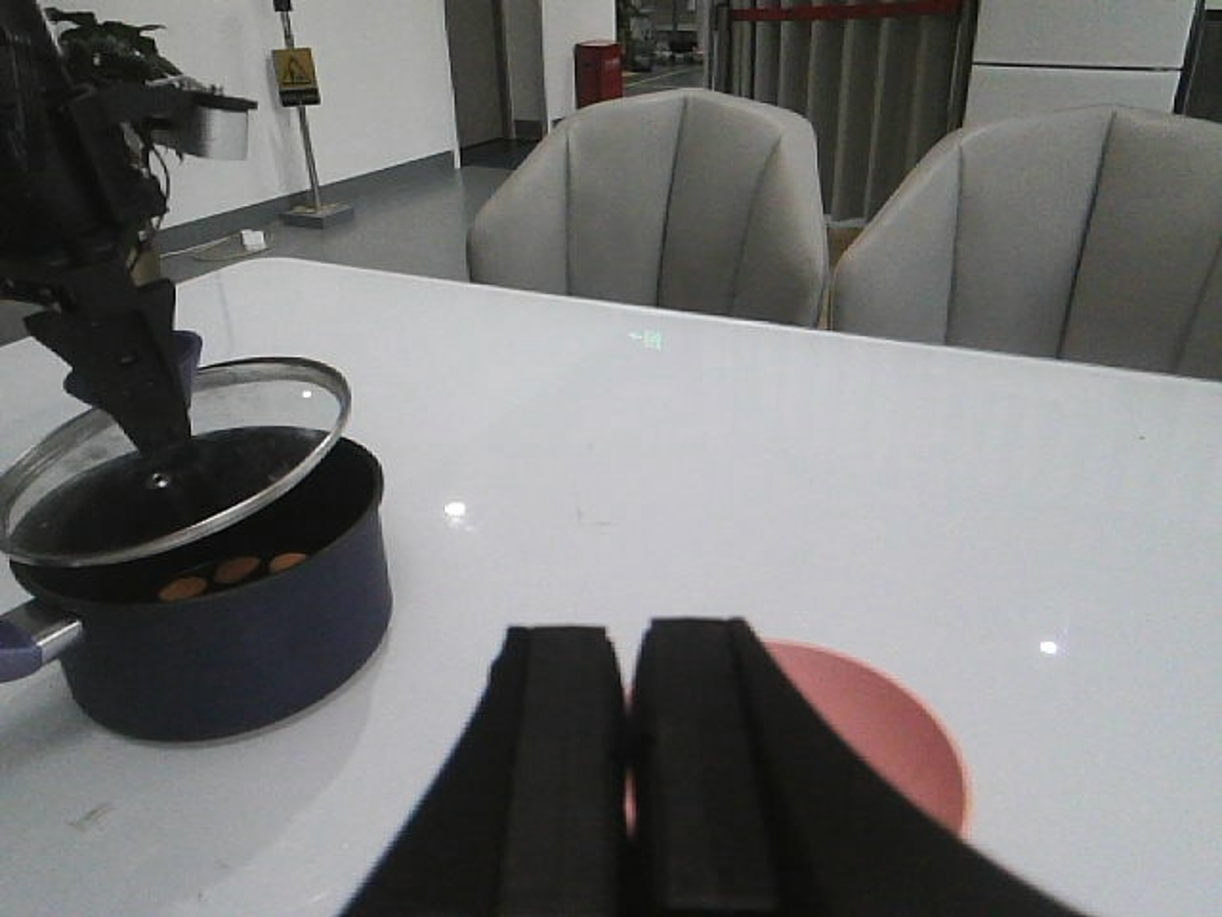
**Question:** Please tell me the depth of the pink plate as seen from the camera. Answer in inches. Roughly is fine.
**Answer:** 15

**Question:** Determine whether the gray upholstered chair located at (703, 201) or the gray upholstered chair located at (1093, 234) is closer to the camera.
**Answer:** gray upholstered chair located at (1093, 234)

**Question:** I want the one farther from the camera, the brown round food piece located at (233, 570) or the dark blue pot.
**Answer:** brown round food piece

